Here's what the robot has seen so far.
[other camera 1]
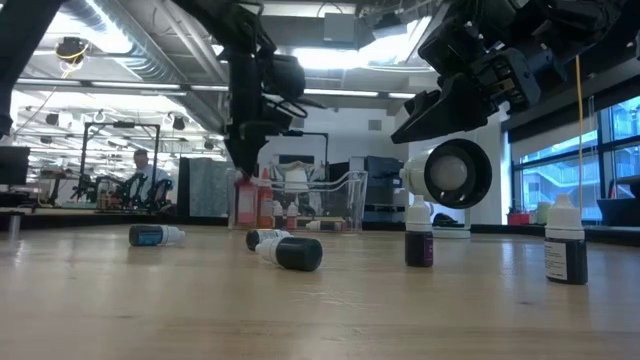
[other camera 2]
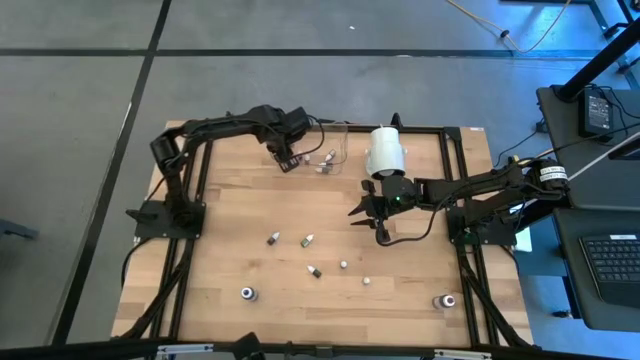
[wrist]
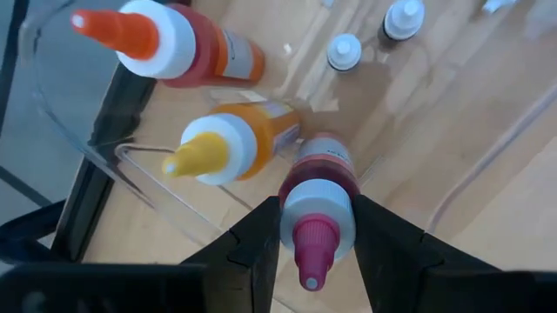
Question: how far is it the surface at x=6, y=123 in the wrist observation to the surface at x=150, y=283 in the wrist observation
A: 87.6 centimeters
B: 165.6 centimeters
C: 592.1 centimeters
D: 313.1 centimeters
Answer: B

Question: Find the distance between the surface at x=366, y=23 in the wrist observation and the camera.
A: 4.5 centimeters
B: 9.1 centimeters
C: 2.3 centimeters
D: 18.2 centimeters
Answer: D

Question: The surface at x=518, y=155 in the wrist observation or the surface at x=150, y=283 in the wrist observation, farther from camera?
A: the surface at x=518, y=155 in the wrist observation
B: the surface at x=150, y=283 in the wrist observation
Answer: A

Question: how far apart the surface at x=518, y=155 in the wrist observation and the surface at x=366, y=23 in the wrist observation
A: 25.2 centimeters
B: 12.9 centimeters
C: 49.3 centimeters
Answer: B

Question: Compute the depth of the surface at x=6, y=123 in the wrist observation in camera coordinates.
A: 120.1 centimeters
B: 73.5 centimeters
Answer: A

